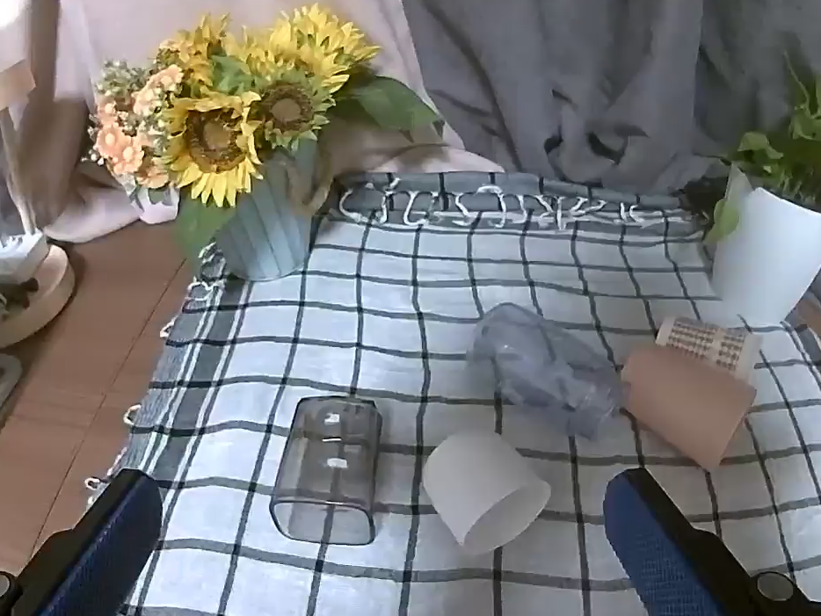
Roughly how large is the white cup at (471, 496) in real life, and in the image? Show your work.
Physical span: about 6.2 cm
Edge pixels: (445, 522), (518, 453)
Apparent span = sqrt((518 - 445)^2 + (522 - 453)^2) = 100 px
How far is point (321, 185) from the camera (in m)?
0.539
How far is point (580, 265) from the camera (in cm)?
56.9
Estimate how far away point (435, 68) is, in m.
0.602
